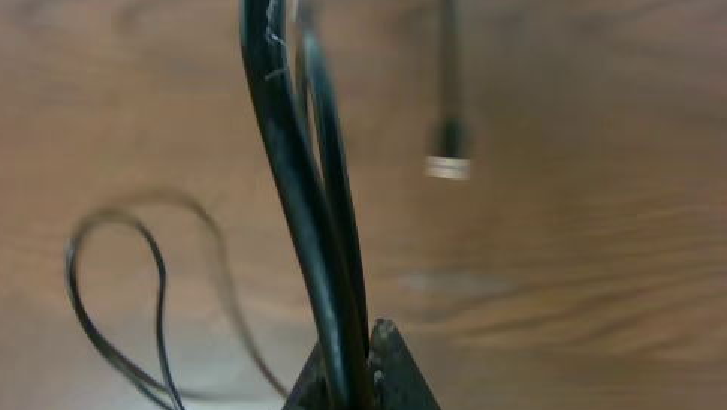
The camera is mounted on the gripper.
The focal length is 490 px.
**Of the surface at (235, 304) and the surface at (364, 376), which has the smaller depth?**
surface at (364, 376)

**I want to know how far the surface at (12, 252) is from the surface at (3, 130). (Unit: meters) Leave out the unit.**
0.102

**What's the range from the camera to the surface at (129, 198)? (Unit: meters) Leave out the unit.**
0.383

